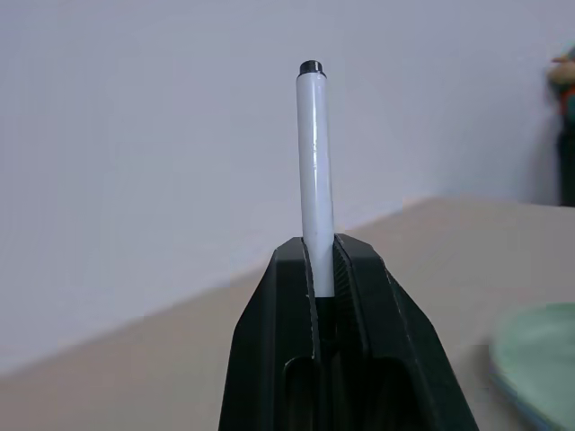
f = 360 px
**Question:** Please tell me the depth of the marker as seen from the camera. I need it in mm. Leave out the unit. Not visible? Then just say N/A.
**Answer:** 95

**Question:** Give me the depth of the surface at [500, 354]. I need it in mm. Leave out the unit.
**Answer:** 294

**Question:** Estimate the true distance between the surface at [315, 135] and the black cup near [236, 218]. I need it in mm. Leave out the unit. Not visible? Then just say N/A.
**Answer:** N/A

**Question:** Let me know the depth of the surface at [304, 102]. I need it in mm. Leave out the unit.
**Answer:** 101

